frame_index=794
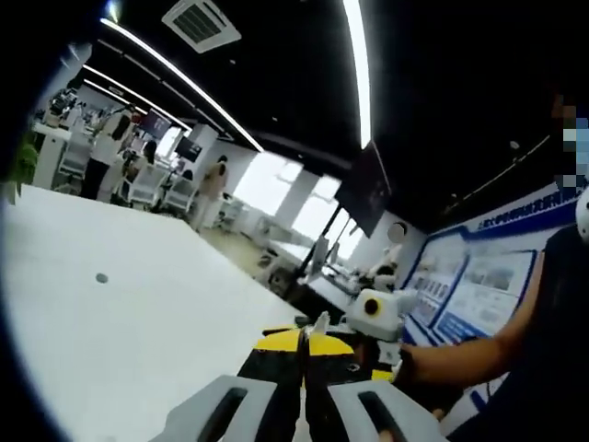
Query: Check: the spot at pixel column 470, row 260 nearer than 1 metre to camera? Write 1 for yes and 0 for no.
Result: 0
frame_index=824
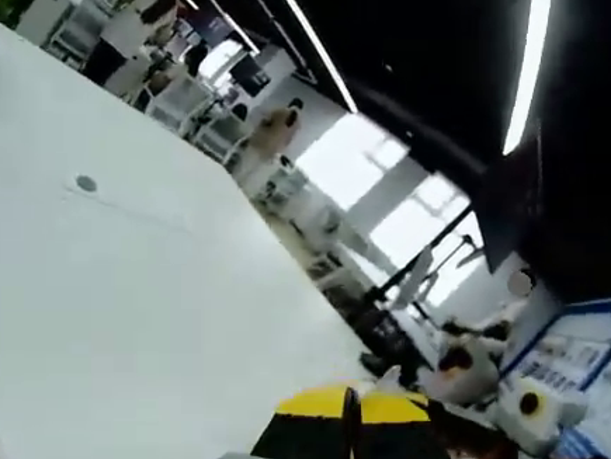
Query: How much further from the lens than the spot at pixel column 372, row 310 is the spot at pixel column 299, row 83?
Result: 4.91 metres
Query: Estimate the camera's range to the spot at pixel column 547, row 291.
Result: 3.41 metres
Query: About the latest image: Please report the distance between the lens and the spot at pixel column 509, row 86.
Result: 2.13 metres
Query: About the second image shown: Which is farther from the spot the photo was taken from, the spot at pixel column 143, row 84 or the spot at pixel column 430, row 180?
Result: the spot at pixel column 430, row 180
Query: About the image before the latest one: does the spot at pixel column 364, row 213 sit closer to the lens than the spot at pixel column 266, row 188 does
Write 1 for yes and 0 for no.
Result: 1
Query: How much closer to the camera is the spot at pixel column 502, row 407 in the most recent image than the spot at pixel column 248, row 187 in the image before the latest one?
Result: 4.71 metres
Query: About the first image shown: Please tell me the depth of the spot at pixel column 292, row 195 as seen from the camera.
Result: 4.72 metres
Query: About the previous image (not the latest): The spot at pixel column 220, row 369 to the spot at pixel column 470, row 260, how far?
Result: 2.62 metres
